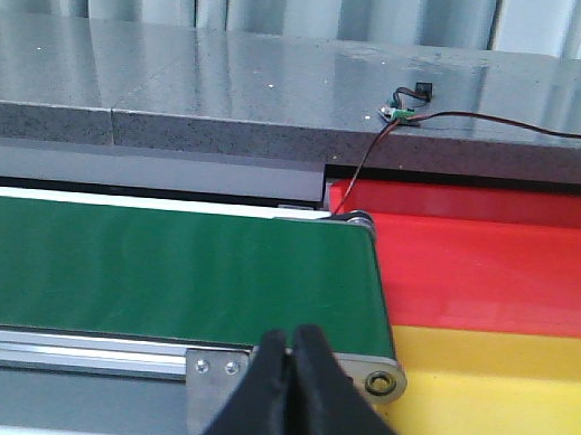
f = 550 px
Query: Should the adjoining yellow plastic tray seen at (522,417) go down or up in the frame in order to reach the red plastic tray seen at (475,258)?
Result: Up
Query: Is it left or right that the red plastic tray seen at (475,258) needs to move in order to be horizontally centred in the image?
Result: Left
Query: The red plastic tray seen at (475,258) is staying where it is; to get the adjoining yellow plastic tray seen at (522,417) there, must it go farther from the camera or closer to it?
Result: Farther
Query: OK, so which way does the adjoining yellow plastic tray seen at (522,417) need to be slid to line up with the gripper, left or right in this view?
Result: Left
